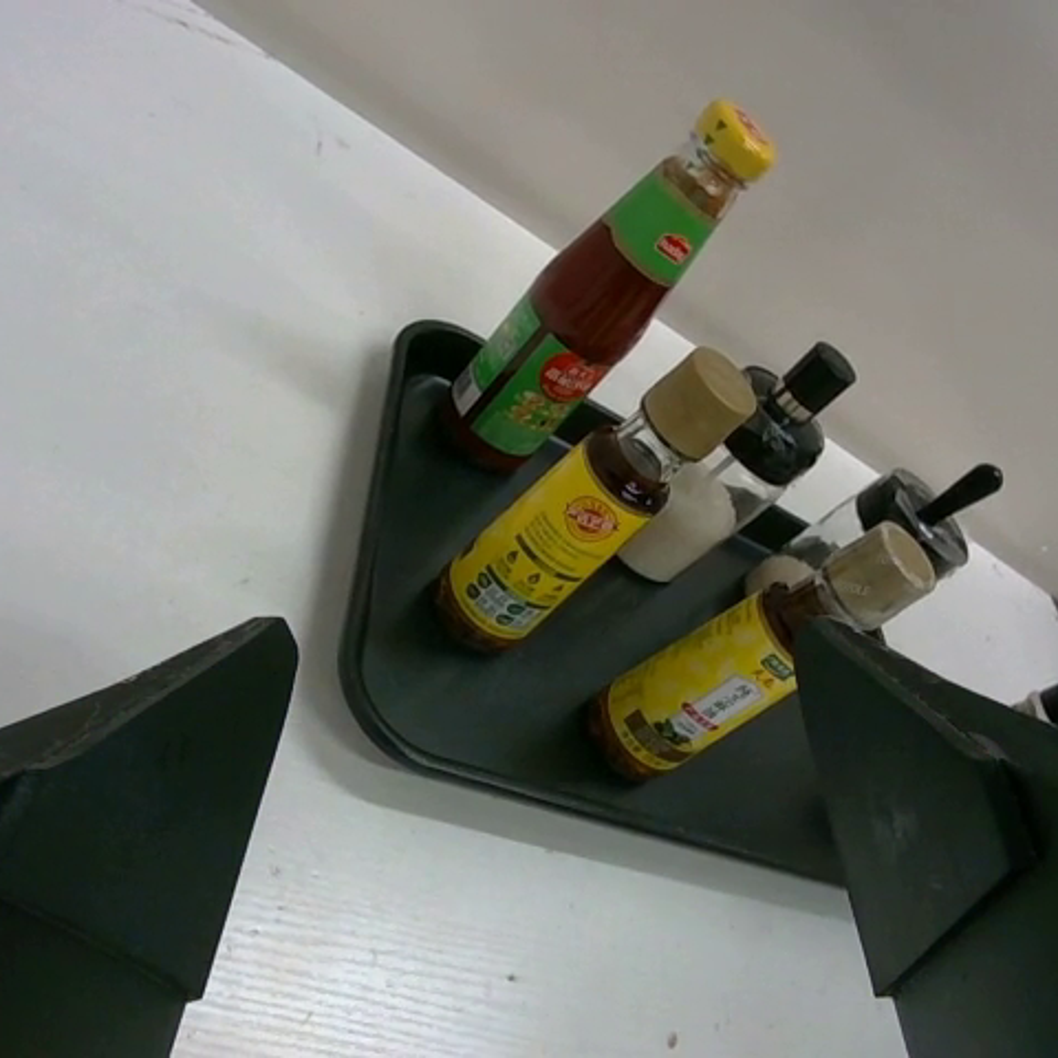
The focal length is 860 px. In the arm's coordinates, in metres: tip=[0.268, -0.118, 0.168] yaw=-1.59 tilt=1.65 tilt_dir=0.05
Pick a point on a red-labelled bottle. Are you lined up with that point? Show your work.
Red-labelled bottle: pixel (587, 309)
Where the gripper would land if lowered straight down: (203, 918)
Error right in the picture ≈ 0.050 m
Error up in the picture ≈ 0.227 m
Picture right, in the arm's axes = (cos(yaw), sin(yaw)) = (cos(-1.59), sin(-1.59)) = (-0.019, -1.000)
Picture up, in the arm's axes = (-sin(yaw), cos(yaw)) = (1.000, -0.019)
Move = error right × picture right + error up × picture up = 0.050 × (-0.019, -1.000) + 0.227 × (1.000, -0.019) = (0.226, -0.054) m
Goal = tip + move = (0.268, -0.118) + (0.226, -0.054) = (0.494, -0.172) m
Distance to move = √(0.226² + (-0.054)²) = 0.232 m
Lined up (within 0.02 m)? 0.232 ≥ 0.02, so no
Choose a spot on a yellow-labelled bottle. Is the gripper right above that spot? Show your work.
Yellow-labelled bottle: pixel (600, 494)
Where the gripper would land if lowered straight down: (203, 918)
Error right in the picture ≈ 0.060 m
Error up in the picture ≈ 0.124 m
Picture right, in the arm's axes = (cos(yaw), sin(yaw)) = (cos(-1.59), sin(-1.59)) = (-0.019, -1.000)
Picture up, in the arm's axes = (-sin(yaw), cos(yaw)) = (1.000, -0.019)
Move = error right × picture right + error up × picture up = 0.060 × (-0.019, -1.000) + 0.124 × (1.000, -0.019) = (0.123, -0.062) m
Goal = tip + move = (0.268, -0.118) + (0.123, -0.062) = (0.391, -0.180) m
Distance to move = √(0.123² + (-0.062)²) = 0.138 m
Lined up (within 0.02 m)? 0.138 ≥ 0.02, so no
